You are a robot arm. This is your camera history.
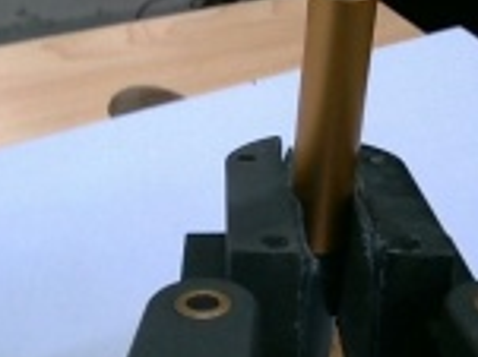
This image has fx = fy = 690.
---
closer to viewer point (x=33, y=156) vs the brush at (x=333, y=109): the brush at (x=333, y=109)
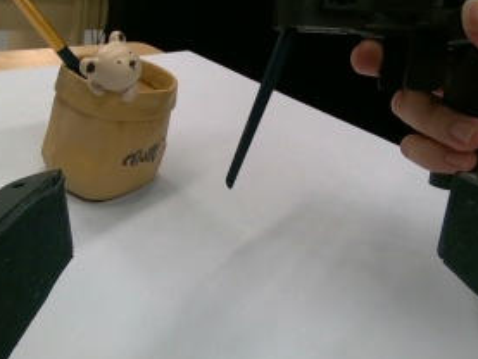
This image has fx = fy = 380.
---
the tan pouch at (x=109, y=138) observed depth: 8.7 inches
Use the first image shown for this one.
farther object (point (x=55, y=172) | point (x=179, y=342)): point (x=55, y=172)
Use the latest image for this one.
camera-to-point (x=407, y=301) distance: 10.2 inches
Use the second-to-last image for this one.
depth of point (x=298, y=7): 19.6 inches
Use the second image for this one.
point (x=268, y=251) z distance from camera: 10.1 inches
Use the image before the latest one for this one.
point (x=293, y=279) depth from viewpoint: 3.2 inches
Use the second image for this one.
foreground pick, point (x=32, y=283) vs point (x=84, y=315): point (x=32, y=283)
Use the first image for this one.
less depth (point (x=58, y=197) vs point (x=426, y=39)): point (x=58, y=197)
